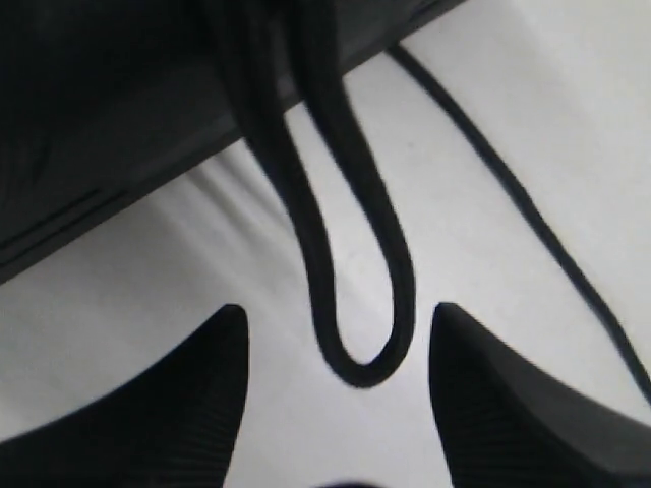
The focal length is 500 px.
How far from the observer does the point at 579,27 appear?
0.279 metres

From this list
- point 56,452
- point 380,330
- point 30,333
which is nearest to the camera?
point 56,452

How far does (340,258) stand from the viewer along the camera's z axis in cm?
24.9

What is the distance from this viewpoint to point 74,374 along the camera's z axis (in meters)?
0.222

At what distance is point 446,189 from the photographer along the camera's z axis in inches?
10.32

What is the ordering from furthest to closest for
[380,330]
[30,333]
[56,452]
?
[380,330] → [30,333] → [56,452]

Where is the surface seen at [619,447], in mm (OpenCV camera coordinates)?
(34, 26, 59)

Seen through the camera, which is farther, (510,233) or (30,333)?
(510,233)

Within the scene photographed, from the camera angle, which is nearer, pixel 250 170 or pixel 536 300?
pixel 250 170

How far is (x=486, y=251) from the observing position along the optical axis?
0.269 metres

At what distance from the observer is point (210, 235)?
23.4 centimetres

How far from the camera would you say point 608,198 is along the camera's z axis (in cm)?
28.6

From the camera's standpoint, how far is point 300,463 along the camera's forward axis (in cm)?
24.7

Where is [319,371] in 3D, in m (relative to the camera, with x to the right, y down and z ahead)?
(-0.002, 0.073, 0.249)

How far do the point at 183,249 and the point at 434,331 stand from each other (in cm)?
14.6

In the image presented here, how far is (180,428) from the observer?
0.071 metres

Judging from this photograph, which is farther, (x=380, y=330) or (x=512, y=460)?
(x=380, y=330)

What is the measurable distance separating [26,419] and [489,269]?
230mm

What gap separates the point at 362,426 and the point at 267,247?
0.103 metres

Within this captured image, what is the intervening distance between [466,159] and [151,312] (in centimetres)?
17.4

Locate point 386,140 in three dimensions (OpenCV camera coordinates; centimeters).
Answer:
(3.1, -4.2, 25.3)

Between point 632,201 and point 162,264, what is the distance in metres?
0.260

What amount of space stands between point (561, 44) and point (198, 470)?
0.928ft
